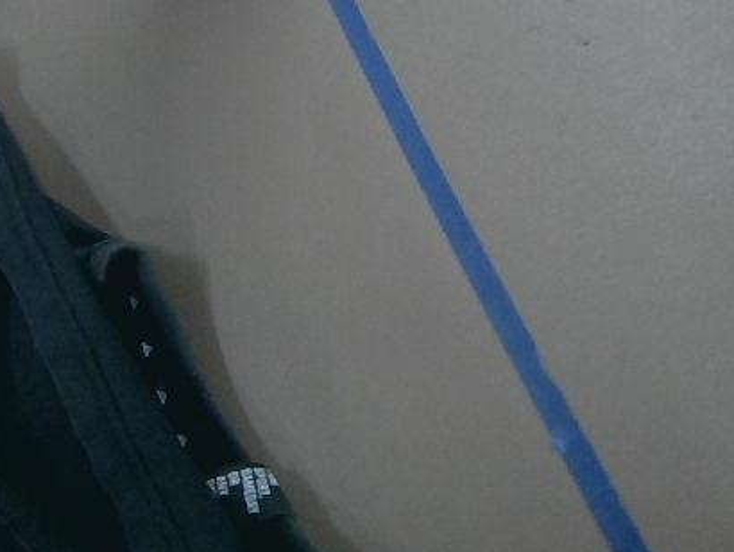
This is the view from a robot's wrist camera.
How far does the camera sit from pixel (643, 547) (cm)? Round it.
24 centimetres from the camera.
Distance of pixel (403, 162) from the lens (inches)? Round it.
About 12 inches.
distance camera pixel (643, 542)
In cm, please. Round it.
About 24 centimetres.
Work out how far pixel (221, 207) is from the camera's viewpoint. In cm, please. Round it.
Estimated at 34 centimetres.
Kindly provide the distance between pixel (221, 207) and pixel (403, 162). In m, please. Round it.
Approximately 0.08 metres.
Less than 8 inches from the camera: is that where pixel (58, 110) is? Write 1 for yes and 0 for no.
0
